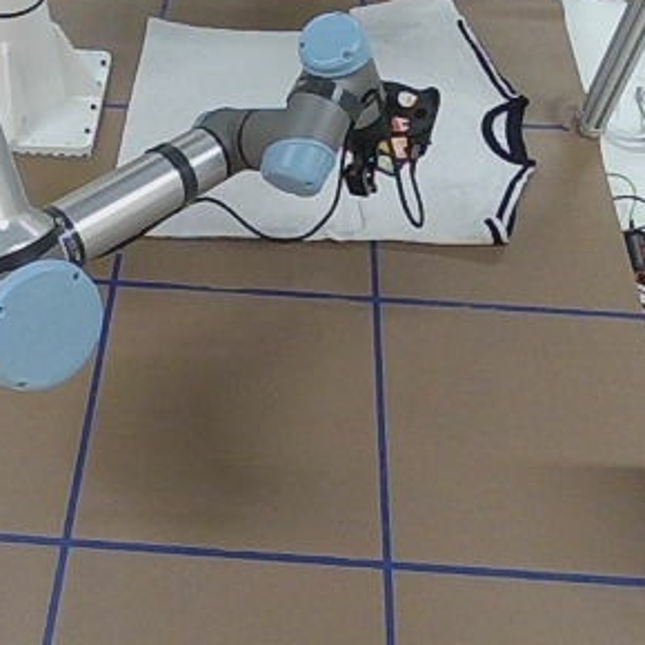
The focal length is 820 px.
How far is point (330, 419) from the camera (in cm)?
112.4
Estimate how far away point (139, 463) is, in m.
1.086
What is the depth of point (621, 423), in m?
1.120
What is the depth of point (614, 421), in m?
1.120
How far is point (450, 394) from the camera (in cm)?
114.7
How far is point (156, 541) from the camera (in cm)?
102.6
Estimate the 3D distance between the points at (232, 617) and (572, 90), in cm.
112.8
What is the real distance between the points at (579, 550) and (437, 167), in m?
0.663
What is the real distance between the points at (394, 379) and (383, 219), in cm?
29.0
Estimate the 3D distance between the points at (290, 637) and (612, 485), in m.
0.469
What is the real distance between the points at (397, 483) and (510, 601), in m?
0.191
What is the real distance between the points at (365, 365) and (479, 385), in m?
0.159
